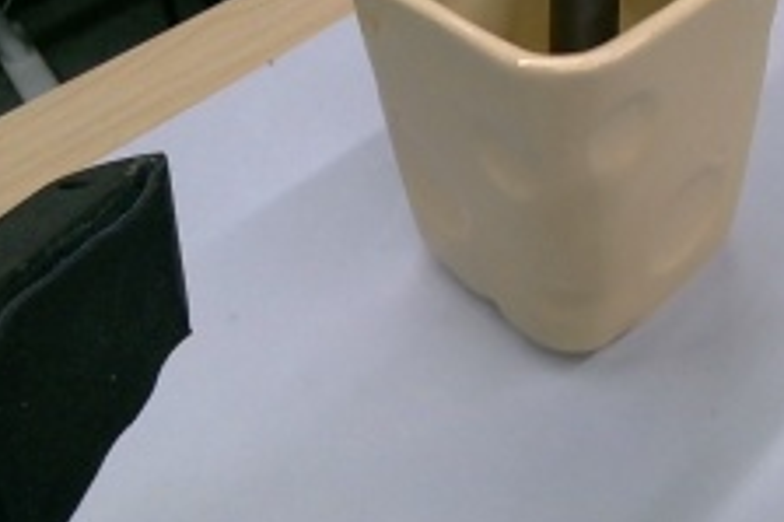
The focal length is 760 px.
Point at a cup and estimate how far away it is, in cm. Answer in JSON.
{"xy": [568, 152], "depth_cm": 15.4}
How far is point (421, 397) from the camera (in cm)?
21.7
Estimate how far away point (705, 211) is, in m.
0.207
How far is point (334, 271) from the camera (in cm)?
25.2
